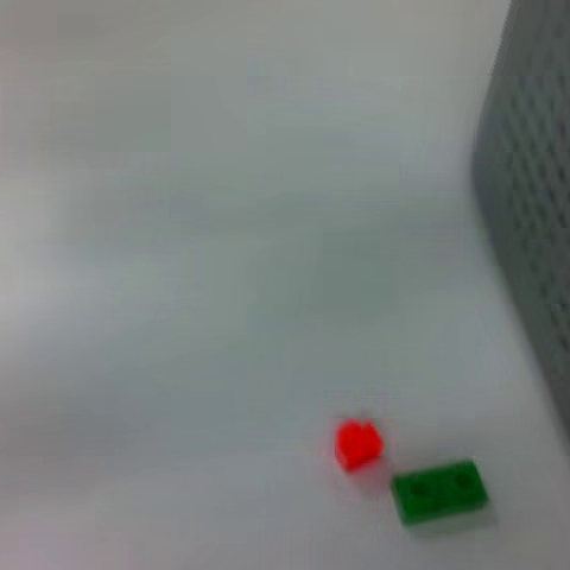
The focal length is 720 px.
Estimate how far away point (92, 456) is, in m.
0.297
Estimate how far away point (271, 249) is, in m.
0.339
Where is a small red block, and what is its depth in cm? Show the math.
Location: (359, 444)
Endpoints: (335, 453), (376, 431)
Apparent size = √((376 − 335)² + (453 − 431)²) = 47 px
True size ≈ 1.8 cm
Depth = focal length × true size / apparent size = 720 × 1.8 / 47 = 27.6 cm
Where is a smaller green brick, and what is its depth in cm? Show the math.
Location: (441, 492)
Endpoints: (396, 501), (482, 482)
Apparent size = √((482 − 396)² + (501 − 482)²) = 88 px
True size ≈ 3.4 cm
Depth = focal length × true size / apparent size = 720 × 3.4 / 88 = 27.8 cm
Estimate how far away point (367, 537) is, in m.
0.276
